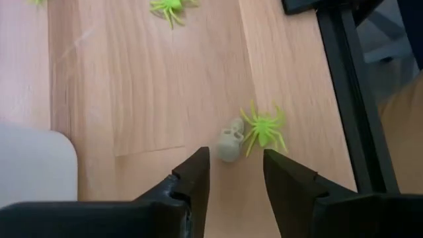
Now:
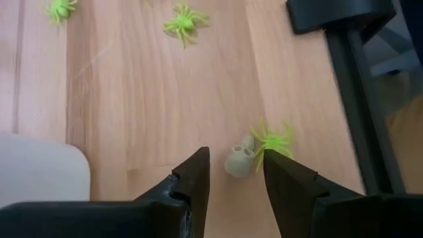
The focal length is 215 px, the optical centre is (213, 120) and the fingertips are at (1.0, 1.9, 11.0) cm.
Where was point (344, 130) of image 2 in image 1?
[335, 114]
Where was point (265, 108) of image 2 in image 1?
[255, 91]
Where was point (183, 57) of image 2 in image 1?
[171, 39]
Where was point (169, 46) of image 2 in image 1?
[156, 27]
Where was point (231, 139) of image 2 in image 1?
[220, 123]
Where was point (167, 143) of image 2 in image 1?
[156, 128]
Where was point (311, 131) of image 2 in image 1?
[302, 114]
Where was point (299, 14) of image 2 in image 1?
out of view
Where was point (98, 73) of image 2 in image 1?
[83, 55]
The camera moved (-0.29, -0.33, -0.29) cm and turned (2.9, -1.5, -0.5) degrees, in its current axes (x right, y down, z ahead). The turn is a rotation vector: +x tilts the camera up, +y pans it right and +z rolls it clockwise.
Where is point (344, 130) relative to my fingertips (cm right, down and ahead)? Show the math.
Match in image 1: (335, 114)
Lens distortion: small
With the camera's turn undone = (335, 114) rotated by (-2.9, 1.5, 0.5) degrees = (343, 126)
Disparity in y = 126 - 130 = -4 px, too small to triangulate
Depth: about 12.4 cm
Right of the camera = (x - centre x) * depth / focal length = (344 - 213) * 12.4 / 215 = 7.6 cm
Down from the camera = (y - centre y) * depth / focal length = (130 - 120) * 12.4 / 215 = 0.6 cm
Offset = (right, down, depth) - fingertips = (7.6, 0.6, 12.4) - (1.0, 1.9, 11.0) = (6.6, -1.3, 1.4) cm
Between the fingers? no
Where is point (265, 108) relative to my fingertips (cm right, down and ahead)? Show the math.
Match in image 1: (255, 91)
Lens distortion: small
With the camera's turn undone = (255, 91) rotated by (-2.9, 1.5, 0.5) degrees = (261, 102)
Disparity in y = 102 - 108 = -6 px, too small to triangulate
Depth: about 13.3 cm
Right of the camera = (x - centre x) * depth / focal length = (265 - 213) * 13.3 / 215 = 3.2 cm
Down from the camera = (y - centre y) * depth / focal length = (108 - 120) * 13.3 / 215 = -0.7 cm
Offset = (right, down, depth) - fingertips = (3.2, -0.7, 13.3) - (1.0, 1.9, 11.0) = (2.2, -2.6, 2.3) cm
Between the fingers? no
